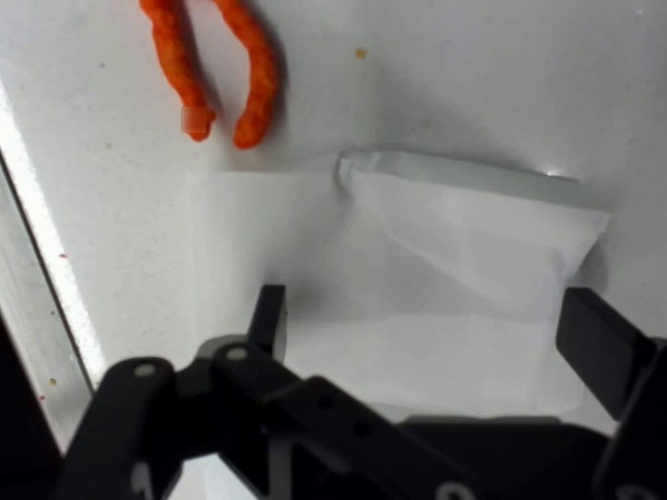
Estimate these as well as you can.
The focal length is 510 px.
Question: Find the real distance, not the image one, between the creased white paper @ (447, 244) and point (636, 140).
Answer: The actual distance between the creased white paper @ (447, 244) and point (636, 140) is close to 67 millimeters.

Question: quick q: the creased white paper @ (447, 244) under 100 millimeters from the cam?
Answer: no

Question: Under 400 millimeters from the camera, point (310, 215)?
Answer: yes

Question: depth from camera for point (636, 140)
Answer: The distance between the lens and point (636, 140) is 163 millimeters.

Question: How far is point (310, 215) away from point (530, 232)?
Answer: Point (530, 232) lies at a distance from point (310, 215) of about 66 millimeters.

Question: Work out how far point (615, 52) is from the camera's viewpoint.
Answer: The scene depth at point (615, 52) is 153 millimeters.

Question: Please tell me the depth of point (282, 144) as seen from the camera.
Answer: From the look of it, point (282, 144) is 152 millimeters from the camera.

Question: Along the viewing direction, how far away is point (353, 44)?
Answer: Along the camera's viewing axis, point (353, 44) is 145 millimeters out.

